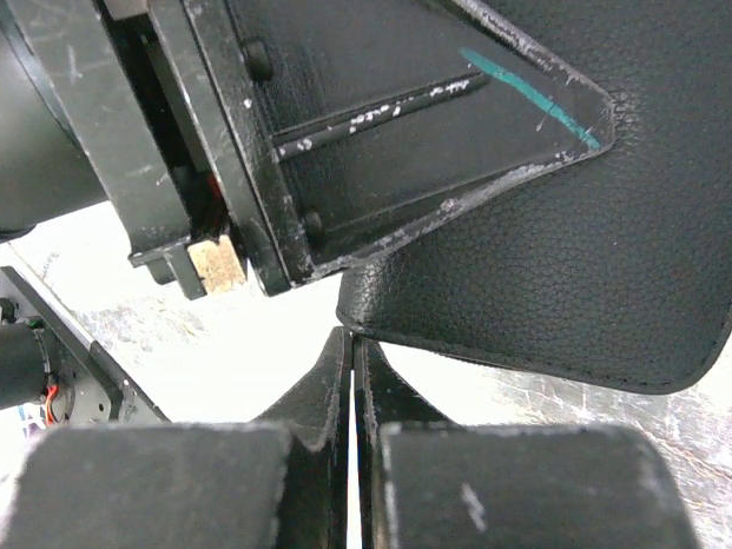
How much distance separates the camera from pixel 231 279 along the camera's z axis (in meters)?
0.07

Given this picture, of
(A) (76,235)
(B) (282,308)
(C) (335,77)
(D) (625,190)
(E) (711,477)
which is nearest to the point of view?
(C) (335,77)

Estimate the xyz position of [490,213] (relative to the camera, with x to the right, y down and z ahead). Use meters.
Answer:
(0.033, -0.016, 0.122)

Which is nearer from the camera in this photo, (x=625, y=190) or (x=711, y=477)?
(x=625, y=190)

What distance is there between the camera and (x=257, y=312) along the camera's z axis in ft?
0.77

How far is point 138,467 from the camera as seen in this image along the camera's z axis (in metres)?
0.03

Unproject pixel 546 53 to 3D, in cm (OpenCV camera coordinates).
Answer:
(3.8, -4.7, 9.7)

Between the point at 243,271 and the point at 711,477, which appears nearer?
the point at 243,271

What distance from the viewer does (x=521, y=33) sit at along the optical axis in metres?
0.09

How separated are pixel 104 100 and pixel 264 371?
0.19m

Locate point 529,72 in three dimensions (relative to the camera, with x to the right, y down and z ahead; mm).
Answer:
(35, -43, 98)

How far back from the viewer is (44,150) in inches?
3.04

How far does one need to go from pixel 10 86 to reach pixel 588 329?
13.3 cm

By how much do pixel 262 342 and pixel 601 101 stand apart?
7.27 inches

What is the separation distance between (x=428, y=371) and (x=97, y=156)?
146mm

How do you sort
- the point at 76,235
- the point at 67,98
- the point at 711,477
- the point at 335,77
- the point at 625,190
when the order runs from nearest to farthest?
the point at 67,98 → the point at 335,77 → the point at 625,190 → the point at 711,477 → the point at 76,235

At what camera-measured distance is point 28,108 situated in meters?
0.07

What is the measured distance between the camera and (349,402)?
3.61 inches

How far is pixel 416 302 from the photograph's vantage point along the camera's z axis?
124 millimetres

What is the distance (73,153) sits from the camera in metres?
0.08

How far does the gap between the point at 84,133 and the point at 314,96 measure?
0.129 ft

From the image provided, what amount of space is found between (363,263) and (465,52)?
47 millimetres
